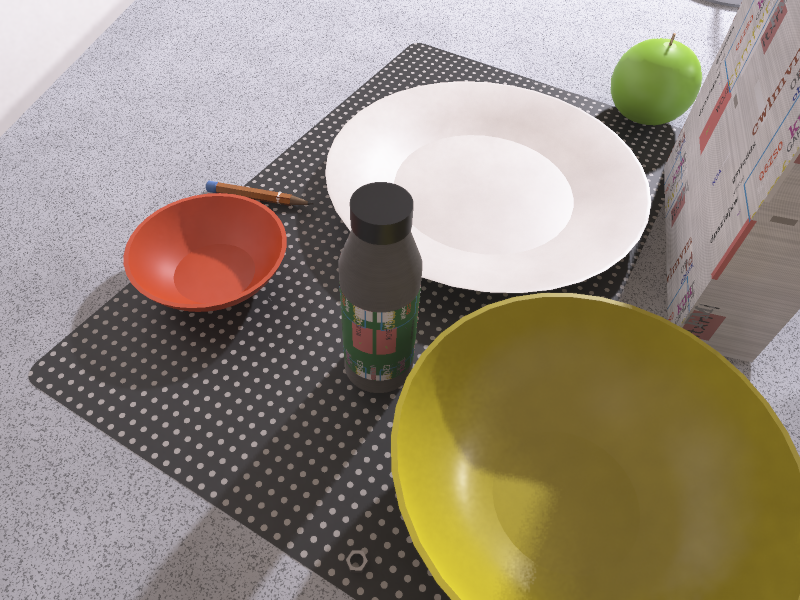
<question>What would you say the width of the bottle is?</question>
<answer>Maybe 4.1 centimeters.</answer>
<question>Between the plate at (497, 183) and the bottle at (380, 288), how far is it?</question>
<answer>About 23.8 centimeters.</answer>
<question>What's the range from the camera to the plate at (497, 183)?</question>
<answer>50.0 centimeters.</answer>
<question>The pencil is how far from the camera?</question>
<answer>The pencil sits about 47.6 centimeters away.</answer>
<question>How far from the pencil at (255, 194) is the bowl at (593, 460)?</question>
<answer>31.3 centimeters</answer>
